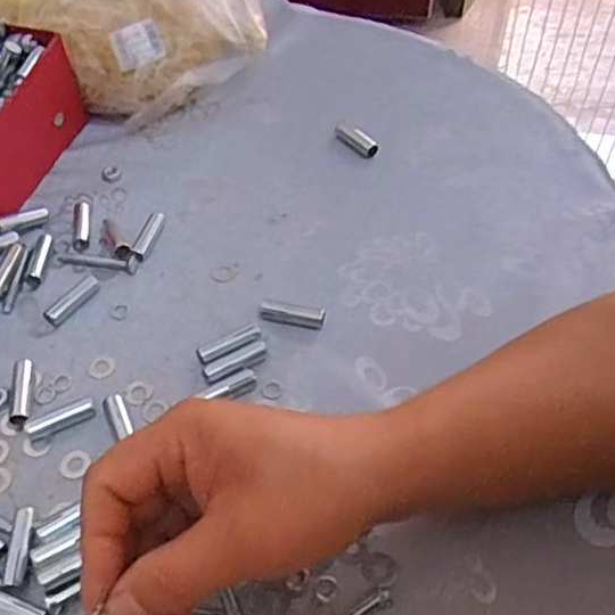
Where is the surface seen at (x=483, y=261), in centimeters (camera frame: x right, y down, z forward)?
(11.5, -3.0, 47.9)

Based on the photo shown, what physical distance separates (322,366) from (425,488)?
0.139 metres

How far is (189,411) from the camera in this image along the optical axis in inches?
11.05

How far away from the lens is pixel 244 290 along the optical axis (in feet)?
1.509

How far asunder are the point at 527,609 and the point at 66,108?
0.461 m

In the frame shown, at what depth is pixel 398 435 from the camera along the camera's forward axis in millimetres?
294

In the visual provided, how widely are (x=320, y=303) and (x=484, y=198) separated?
0.522 ft

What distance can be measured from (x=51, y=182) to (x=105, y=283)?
121 millimetres

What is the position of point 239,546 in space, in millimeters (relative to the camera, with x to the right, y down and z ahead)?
(-25, 87, 257)

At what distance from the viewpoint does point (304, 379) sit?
1.367 ft

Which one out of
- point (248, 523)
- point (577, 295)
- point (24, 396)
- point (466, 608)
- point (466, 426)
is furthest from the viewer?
point (577, 295)

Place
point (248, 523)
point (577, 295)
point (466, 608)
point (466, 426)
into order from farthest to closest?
point (577, 295) > point (466, 608) > point (466, 426) > point (248, 523)

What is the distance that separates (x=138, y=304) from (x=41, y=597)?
0.187 meters

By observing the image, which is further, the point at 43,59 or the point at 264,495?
the point at 43,59

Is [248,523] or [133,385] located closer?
[248,523]

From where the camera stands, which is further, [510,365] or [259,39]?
[259,39]

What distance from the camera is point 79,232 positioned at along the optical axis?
487 mm

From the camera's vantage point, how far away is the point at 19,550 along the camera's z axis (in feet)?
1.123

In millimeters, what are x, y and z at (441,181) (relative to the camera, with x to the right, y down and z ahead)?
(97, -92, 533)

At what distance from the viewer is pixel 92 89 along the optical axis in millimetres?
540

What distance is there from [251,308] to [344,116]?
20.7 cm

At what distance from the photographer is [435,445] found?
0.968 ft

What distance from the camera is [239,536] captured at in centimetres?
25.8
